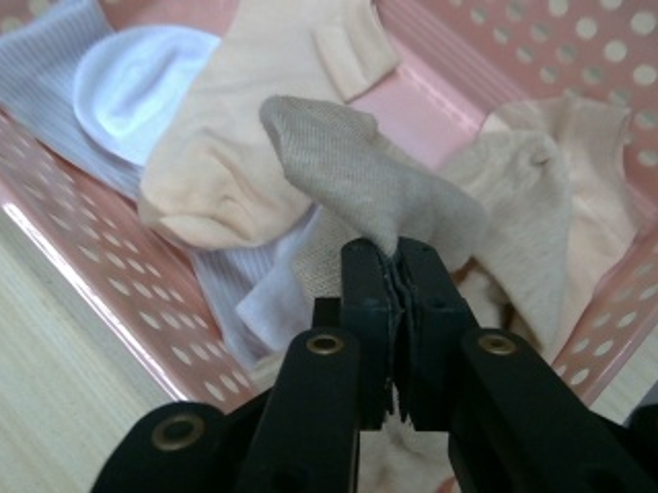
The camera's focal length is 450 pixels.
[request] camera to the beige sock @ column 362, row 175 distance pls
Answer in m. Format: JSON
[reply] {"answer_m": 0.114}
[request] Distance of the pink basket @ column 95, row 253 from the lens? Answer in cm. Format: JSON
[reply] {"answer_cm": 15.1}
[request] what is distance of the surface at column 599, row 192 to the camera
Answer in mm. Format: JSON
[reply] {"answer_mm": 203}
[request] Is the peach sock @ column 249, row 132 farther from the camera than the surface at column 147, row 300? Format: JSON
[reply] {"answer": true}
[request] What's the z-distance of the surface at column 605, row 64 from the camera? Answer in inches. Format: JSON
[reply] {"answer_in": 7.2}
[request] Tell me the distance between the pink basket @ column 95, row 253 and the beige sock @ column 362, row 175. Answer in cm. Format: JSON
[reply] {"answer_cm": 9.6}
